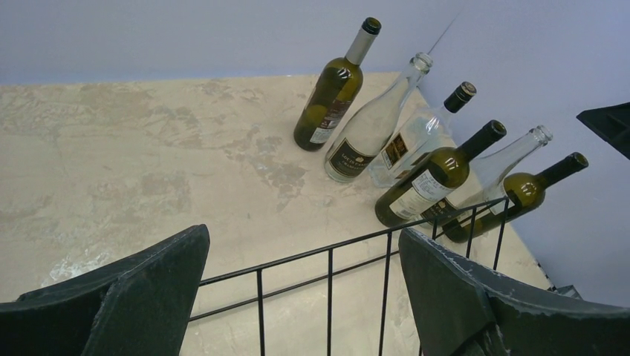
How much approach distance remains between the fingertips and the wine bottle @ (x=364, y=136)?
0.354 m
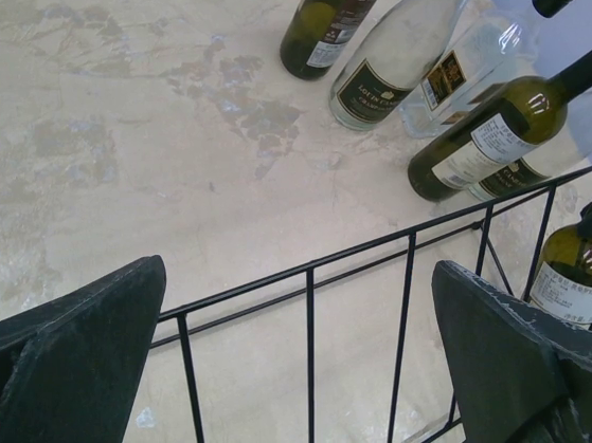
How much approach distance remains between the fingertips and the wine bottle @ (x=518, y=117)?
0.277 m
